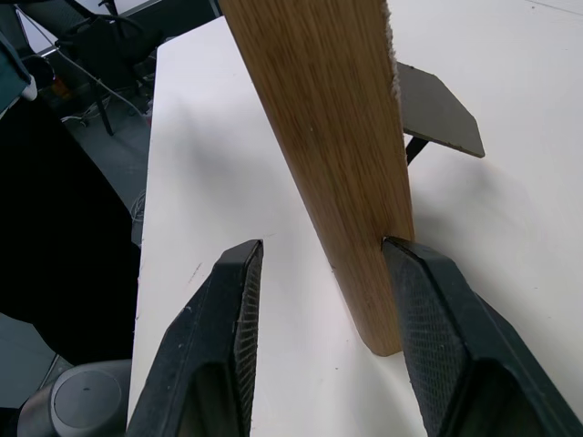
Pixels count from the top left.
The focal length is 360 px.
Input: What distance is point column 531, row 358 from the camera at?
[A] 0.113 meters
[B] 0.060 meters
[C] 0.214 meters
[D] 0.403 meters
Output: [B] 0.060 meters
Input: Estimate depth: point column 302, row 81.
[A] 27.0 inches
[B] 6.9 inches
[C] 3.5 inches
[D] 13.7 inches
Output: [C] 3.5 inches
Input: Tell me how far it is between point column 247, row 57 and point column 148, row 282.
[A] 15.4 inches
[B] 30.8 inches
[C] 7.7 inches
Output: [C] 7.7 inches
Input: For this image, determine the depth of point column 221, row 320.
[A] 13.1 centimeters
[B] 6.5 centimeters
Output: [B] 6.5 centimeters
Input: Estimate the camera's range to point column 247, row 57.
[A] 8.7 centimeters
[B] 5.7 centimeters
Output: [A] 8.7 centimeters
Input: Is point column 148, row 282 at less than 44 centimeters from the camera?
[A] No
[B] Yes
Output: [B] Yes
